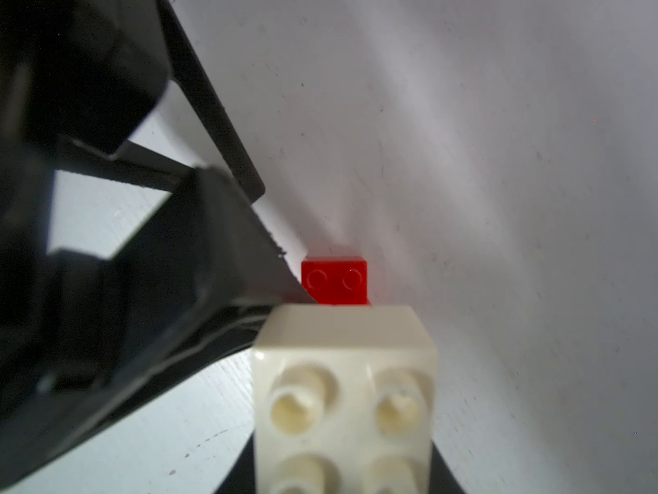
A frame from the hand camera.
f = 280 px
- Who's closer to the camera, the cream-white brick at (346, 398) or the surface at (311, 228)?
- the cream-white brick at (346, 398)
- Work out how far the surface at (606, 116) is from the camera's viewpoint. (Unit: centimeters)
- 15.1 cm
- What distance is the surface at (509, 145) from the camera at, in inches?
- 5.9 in
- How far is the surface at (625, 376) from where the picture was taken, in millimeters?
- 161 mm
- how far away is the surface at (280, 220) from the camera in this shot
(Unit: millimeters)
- 147 mm
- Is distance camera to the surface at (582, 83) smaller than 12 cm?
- no
